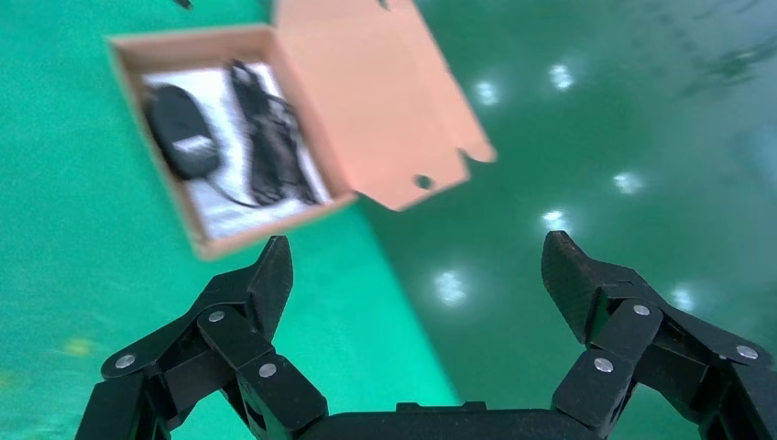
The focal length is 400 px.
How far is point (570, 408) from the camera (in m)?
0.070
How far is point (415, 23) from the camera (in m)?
0.555
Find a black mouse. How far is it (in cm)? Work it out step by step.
Location: (187, 142)
Edge pixels: (159, 87), (204, 177)
Span in pixels = sqrt((204 - 159)^2 + (177 - 87)^2) = 101 px
Actual span: about 10.8 cm
Distance = focal length * actual span / span in pixels = 400 * 10.8 / 101 = 42.8 cm
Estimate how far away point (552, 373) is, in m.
0.598
